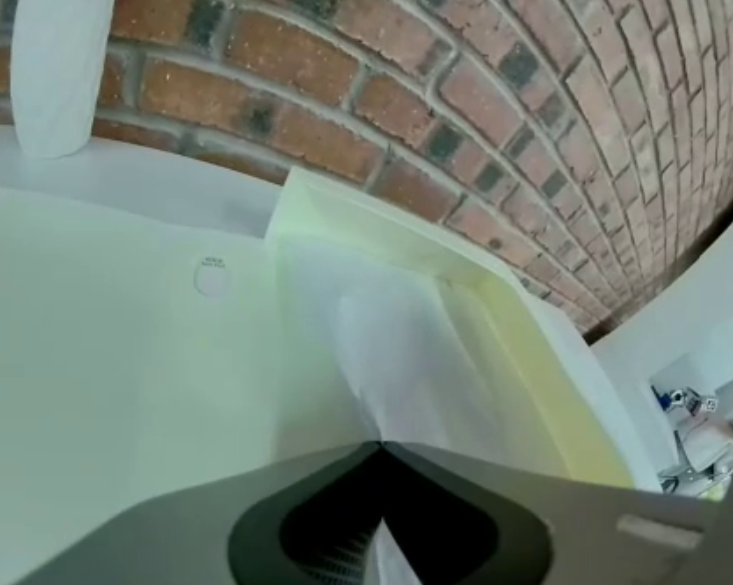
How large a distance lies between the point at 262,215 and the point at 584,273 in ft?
2.376

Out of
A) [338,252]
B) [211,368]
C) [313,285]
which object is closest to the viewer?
[211,368]

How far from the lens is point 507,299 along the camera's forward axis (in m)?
0.237

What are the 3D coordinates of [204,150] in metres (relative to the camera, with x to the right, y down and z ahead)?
(-0.151, -0.135, 0.217)

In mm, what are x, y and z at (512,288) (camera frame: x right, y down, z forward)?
(140, -5, 234)

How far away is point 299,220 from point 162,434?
0.143 metres

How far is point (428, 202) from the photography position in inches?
12.69

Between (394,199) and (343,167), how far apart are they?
73 mm

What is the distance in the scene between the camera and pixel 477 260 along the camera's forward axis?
23.8 cm

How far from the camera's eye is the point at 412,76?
0.209 m

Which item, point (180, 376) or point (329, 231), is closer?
point (180, 376)

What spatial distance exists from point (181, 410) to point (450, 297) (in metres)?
0.218

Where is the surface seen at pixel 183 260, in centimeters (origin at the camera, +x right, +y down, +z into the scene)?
(-10.2, -1.9, 13.4)

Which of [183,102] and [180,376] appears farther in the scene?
[183,102]

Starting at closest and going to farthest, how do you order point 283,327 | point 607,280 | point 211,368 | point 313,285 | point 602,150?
point 211,368 < point 283,327 < point 313,285 < point 602,150 < point 607,280

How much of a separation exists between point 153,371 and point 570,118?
460 mm

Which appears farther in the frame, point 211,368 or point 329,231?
point 329,231

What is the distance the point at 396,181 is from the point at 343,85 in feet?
0.384

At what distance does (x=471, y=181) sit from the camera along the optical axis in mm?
310

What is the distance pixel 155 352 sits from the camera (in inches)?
3.84

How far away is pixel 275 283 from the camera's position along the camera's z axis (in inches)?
6.30

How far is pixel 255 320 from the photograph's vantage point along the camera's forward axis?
0.473ft

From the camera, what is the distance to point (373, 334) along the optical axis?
17.2cm
